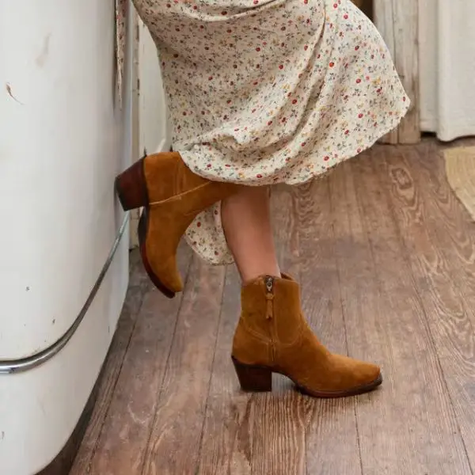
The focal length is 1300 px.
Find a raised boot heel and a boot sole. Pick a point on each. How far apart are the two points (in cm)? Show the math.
Raised boot heel: pixel (132, 187), depth ≈ 224.6 cm
Boot sole: pixel (264, 381), depth ≈ 231.4 cm
Difference in the image plane ≈ 41.3 cm
Depth difference = 231.4 − 224.6 = 6.8 cm
Straight-line distance = √(difference in the image plane² + depth difference²) = √(41.3² + 6.8²) = 41.9 cm
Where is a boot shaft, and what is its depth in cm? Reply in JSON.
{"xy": [272, 309], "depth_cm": 223.5}
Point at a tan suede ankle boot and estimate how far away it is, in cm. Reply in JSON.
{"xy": [290, 347], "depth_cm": 226.1}
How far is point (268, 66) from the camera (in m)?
2.123
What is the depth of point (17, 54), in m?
1.795
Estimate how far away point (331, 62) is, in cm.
208.6
